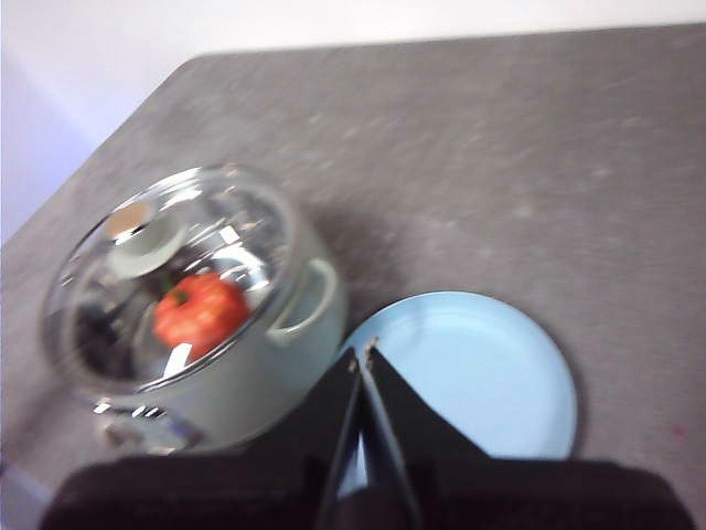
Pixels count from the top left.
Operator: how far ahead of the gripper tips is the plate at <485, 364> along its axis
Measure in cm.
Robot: 24.9 centimetres
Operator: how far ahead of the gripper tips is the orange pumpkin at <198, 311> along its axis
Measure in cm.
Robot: 26.9 centimetres
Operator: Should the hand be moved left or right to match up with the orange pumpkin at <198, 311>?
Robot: Left
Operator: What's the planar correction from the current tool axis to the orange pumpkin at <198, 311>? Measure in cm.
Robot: Left: 14.0 centimetres, down: 12.2 centimetres
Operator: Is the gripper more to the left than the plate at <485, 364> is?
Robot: Yes
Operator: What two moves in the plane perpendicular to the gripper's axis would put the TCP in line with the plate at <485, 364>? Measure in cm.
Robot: Right: 10.6 centimetres, down: 16.2 centimetres
